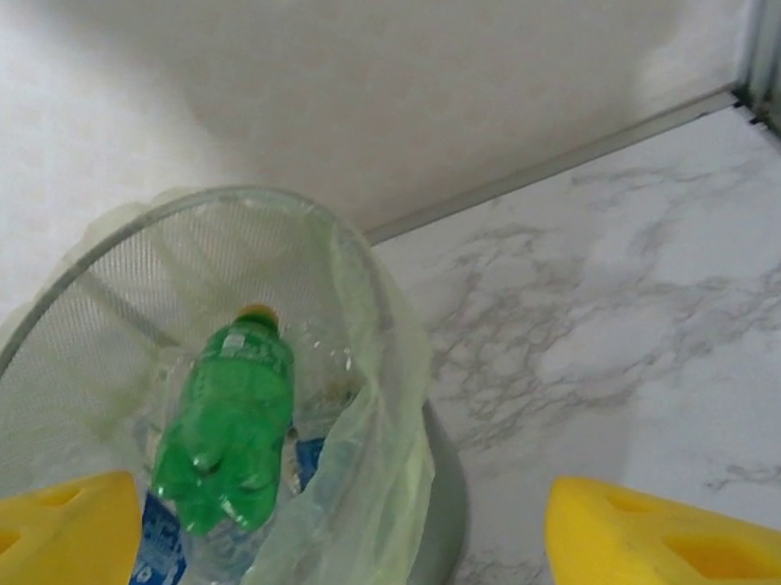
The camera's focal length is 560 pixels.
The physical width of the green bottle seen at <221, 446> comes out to 5.5cm.
